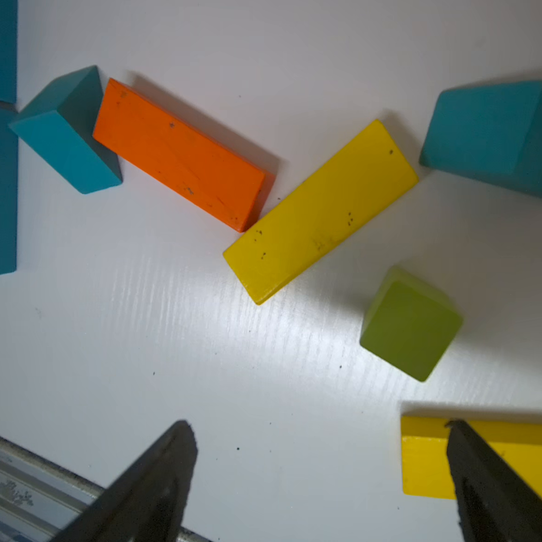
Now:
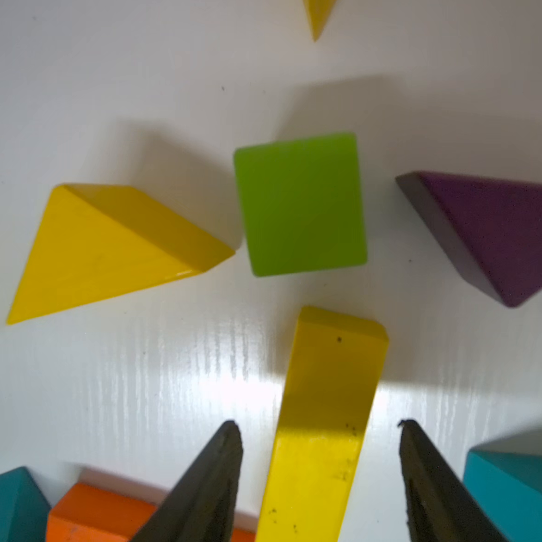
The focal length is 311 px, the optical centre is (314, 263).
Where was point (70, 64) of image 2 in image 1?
out of view
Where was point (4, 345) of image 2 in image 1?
out of view
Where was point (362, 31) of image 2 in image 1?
out of view
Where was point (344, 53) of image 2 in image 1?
out of view
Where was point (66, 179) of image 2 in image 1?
out of view
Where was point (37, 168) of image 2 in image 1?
out of view
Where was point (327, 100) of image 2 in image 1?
out of view
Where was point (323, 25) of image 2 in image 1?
out of view
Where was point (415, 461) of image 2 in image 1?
on the gripper
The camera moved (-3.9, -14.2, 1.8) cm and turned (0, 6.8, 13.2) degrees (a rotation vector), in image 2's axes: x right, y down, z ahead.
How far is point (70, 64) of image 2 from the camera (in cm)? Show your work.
In image 1: out of view, so can't triangulate
Depth by eye ≈ 10.2 cm
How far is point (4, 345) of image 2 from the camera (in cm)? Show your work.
In image 1: out of view, so can't triangulate
Depth by eye ≈ 12.0 cm
